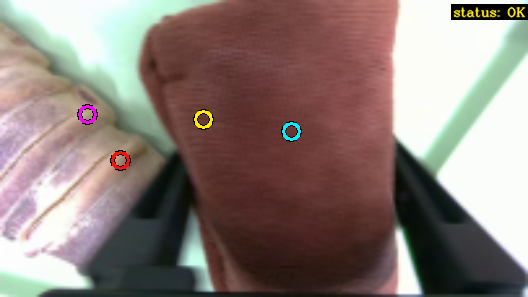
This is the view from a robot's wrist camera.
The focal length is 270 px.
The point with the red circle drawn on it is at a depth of 4.0 in.
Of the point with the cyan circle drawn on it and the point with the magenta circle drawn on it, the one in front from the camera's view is the point with the cyan circle drawn on it.
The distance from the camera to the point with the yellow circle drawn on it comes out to 3.0 in.
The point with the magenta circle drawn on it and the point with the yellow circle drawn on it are 2.2 in apart.
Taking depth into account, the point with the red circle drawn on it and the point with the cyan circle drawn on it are 2.7 in apart.
